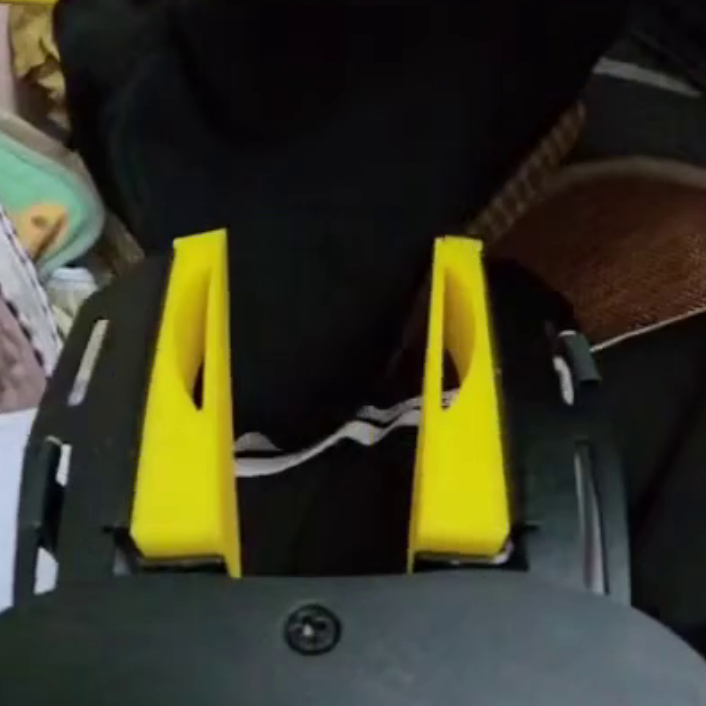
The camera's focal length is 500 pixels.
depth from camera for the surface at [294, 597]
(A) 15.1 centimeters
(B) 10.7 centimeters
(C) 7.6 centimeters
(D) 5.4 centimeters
D
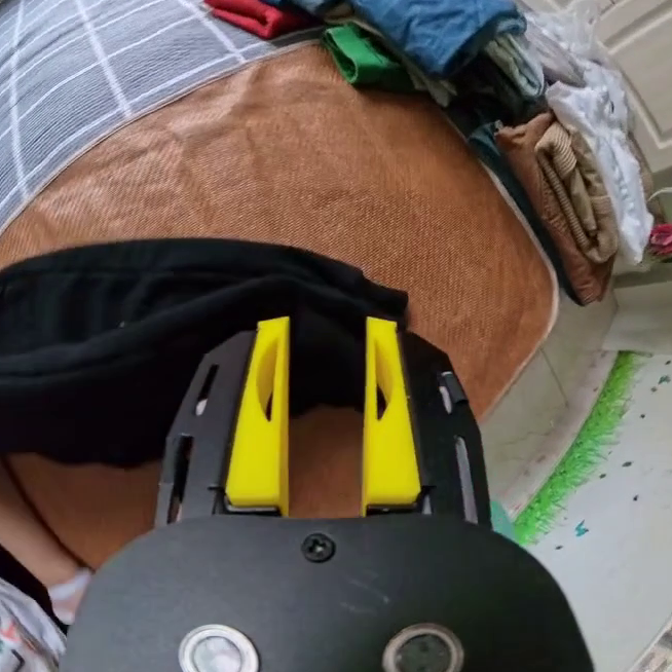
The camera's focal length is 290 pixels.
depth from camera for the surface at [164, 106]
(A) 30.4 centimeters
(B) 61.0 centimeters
A
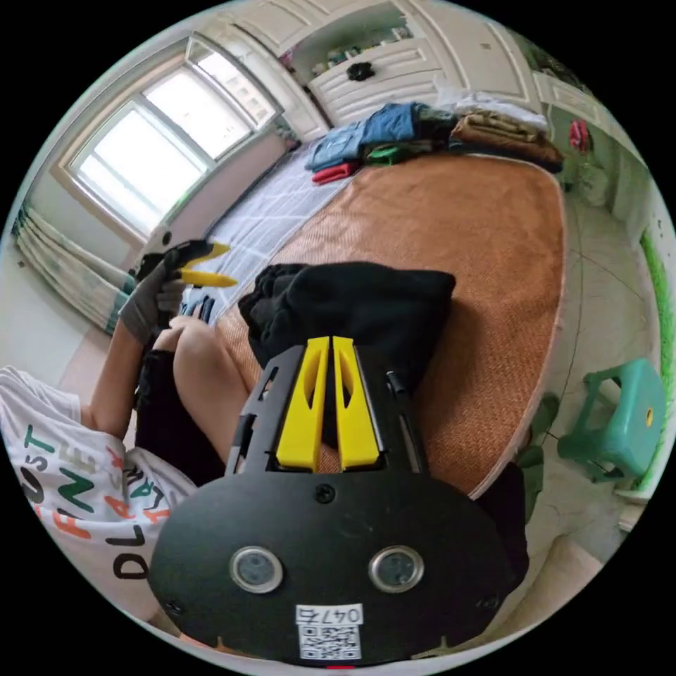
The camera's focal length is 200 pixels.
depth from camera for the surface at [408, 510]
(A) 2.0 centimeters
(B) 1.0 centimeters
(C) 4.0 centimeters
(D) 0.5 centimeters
C
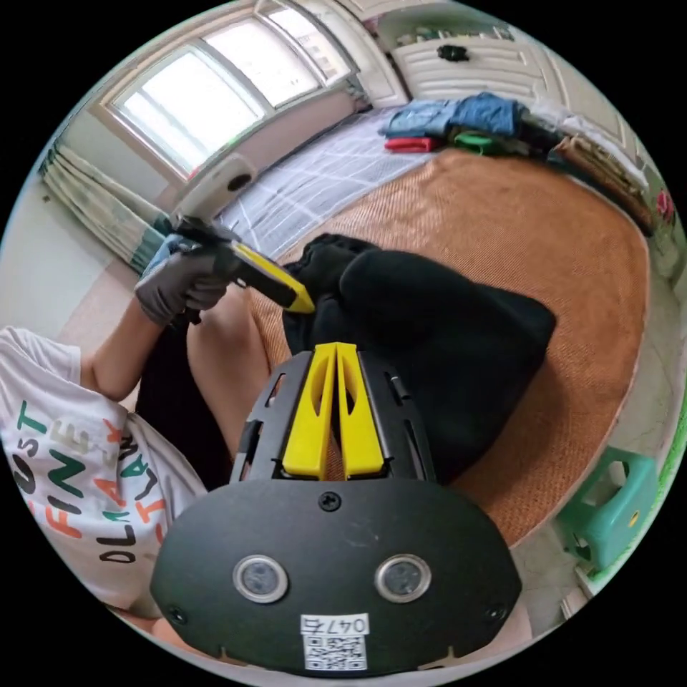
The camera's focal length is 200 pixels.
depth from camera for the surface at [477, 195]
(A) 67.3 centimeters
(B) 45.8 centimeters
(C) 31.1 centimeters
C
